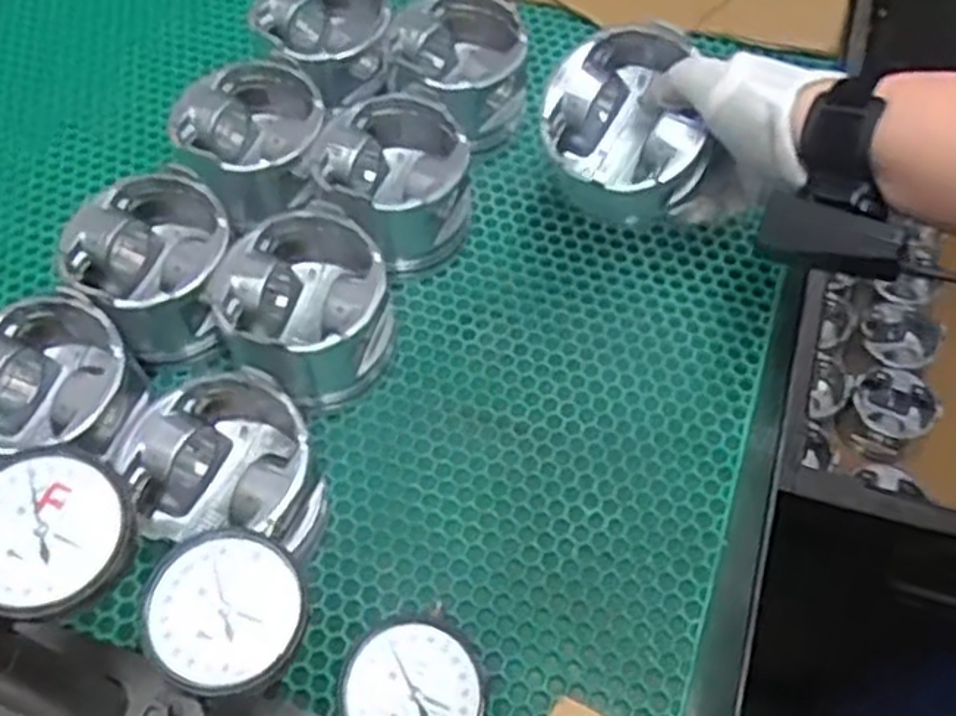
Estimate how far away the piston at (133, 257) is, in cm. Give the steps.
Opposite edges: (149, 174), (149, 364)
True size ≈ 12.1 cm
Apparent size = 364 − 174 = 190 px
Focal length ≈ 930 px
Distance from the camera = focal length × true size ÷ apparent size = 930 × 12.1 ÷ 190 = 59.2 cm
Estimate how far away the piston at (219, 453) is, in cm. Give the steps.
Opposite edges: (113, 464), (315, 464)
True size ≈ 11.2 cm
Apparent size = 315 − 113 = 202 px
Distance from the camera = focal length × true size ÷ apparent size = 930 × 11.2 ÷ 202 = 51.6 cm
